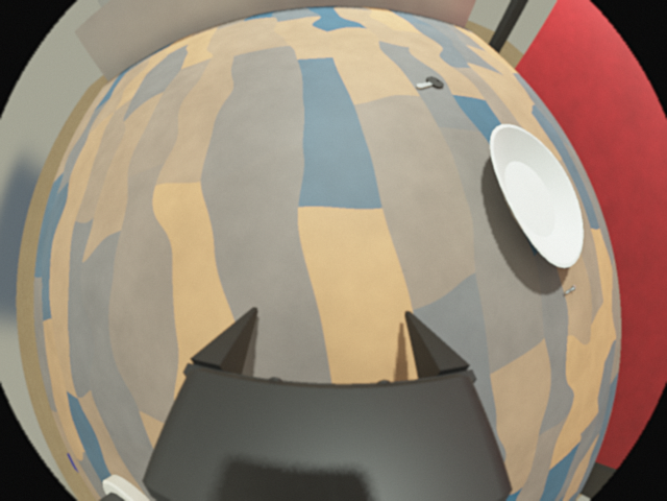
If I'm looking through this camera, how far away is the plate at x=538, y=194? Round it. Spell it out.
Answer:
Fifteen centimetres.
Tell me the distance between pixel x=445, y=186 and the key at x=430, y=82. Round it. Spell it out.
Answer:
Fourteen centimetres.
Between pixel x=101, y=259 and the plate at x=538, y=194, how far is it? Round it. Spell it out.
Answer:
Forty-one centimetres.
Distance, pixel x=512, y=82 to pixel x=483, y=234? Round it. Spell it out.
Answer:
Thirty-four centimetres.
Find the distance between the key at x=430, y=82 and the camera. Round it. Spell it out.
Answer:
Eighteen centimetres.
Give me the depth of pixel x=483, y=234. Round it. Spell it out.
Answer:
Fourteen centimetres.
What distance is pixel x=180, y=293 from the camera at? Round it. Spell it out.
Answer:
Twelve centimetres.
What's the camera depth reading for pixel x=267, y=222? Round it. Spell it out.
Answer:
Thirteen centimetres.
